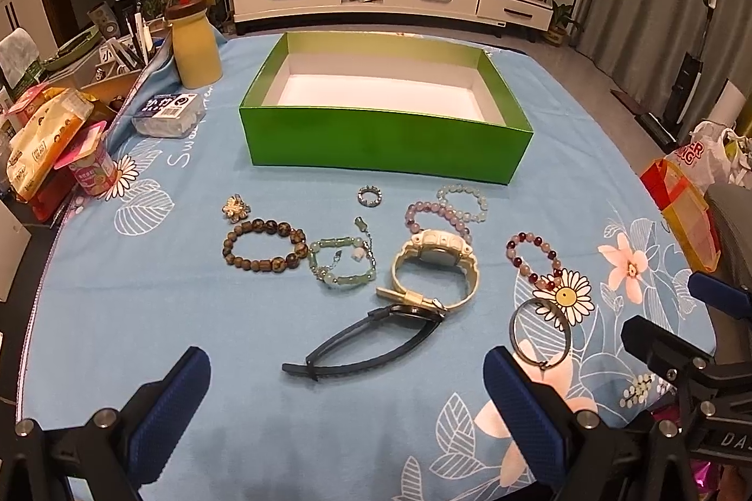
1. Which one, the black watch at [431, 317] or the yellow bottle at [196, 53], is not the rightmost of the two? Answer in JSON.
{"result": "the yellow bottle"}
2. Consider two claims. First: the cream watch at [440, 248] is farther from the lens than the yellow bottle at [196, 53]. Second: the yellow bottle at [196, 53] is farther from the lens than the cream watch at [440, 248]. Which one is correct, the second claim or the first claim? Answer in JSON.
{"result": "the second claim"}
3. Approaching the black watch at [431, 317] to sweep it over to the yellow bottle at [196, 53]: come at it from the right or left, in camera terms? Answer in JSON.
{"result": "right"}
